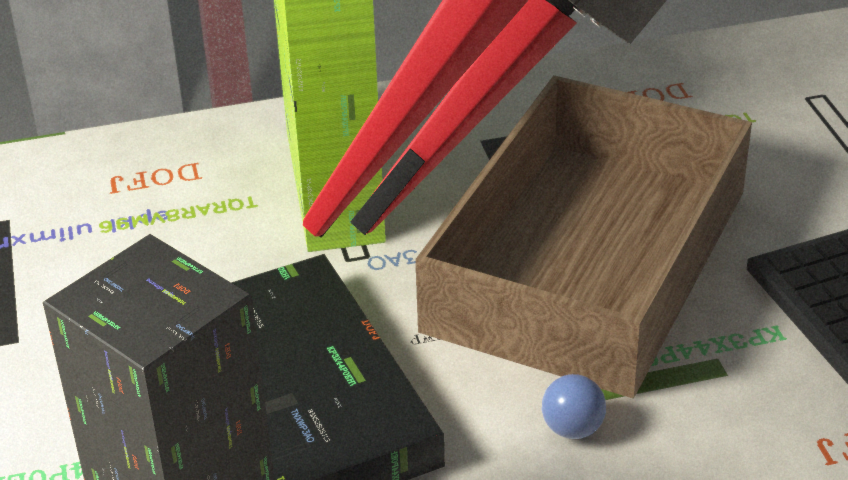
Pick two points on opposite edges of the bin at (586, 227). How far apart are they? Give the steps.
Real size: about 17.2 cm
Edges: (466, 191), (704, 264)
Size in pixels = sqrt((704 - 466)^2 + (264 - 191)^2) = 249 px
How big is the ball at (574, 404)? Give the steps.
Real size: about 3.9 cm
Edges: (574, 374), (574, 438)
Size in pixels = 438 - 374 = 64 px
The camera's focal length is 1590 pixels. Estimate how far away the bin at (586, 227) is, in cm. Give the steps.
Distance = focal length * real size / size in pixels = 1590 * 17.2 / 249 = 109.8 cm
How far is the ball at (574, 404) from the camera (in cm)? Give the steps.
Distance = focal length * real size / size in pixels = 1590 * 3.9 / 64 = 96.9 cm
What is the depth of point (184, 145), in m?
1.245
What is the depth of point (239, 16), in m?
2.418
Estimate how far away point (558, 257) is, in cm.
112.2
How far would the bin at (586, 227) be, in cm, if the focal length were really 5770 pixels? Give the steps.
Distance = focal length * real size / size in pixels = 5770 * 17.2 / 249 = 398.6 cm
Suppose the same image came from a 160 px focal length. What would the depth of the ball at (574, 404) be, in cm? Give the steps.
Distance = focal length * real size / size in pixels = 160 * 3.9 / 64 = 9.8 cm
